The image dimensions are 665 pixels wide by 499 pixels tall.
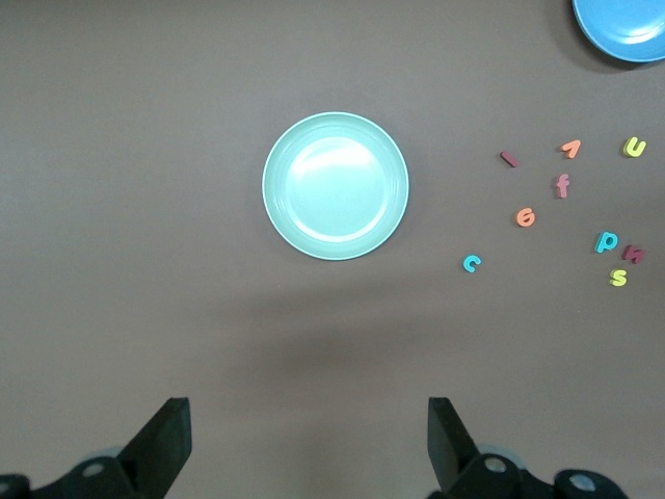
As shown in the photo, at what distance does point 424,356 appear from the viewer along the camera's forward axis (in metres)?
0.606

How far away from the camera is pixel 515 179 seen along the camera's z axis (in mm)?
570

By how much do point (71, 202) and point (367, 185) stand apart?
16.50 inches

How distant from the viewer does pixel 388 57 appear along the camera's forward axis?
21.40 inches

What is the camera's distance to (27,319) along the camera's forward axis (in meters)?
0.589

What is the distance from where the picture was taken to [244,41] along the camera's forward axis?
0.537 m

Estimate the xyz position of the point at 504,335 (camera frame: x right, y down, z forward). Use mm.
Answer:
(254, 122, 603)

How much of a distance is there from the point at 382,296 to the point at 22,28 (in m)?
0.607

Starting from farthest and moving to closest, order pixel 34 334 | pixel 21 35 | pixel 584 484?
1. pixel 34 334
2. pixel 21 35
3. pixel 584 484

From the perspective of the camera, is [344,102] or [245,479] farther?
[245,479]

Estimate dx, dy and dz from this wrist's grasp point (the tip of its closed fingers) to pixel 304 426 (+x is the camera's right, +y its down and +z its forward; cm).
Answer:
(-3.7, 20.4, 45.5)

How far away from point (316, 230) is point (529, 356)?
0.375 m

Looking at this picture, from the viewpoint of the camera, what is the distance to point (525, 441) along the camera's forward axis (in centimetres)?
62.8

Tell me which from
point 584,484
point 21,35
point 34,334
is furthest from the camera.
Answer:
point 34,334

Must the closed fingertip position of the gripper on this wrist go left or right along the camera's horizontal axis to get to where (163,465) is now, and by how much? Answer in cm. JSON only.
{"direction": "left", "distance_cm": 4.4}

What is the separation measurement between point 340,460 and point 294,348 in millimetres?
196

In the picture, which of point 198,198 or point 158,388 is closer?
point 198,198

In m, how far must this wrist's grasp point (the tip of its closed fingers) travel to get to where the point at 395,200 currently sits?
0.425

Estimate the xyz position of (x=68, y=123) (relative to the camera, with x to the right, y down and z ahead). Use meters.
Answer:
(-0.369, -0.180, 0.550)

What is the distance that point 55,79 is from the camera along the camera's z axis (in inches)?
21.31

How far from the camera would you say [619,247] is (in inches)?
23.06

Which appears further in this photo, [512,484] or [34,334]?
[34,334]

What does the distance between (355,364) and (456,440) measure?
50.0 centimetres

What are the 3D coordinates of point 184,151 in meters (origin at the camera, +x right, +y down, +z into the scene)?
(-0.210, -0.143, 0.557)

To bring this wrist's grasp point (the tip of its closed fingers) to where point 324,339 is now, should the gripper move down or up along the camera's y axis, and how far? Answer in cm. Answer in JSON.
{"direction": "down", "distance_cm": 6.5}

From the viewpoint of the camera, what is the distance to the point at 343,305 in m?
0.593

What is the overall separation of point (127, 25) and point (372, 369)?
1.932 feet
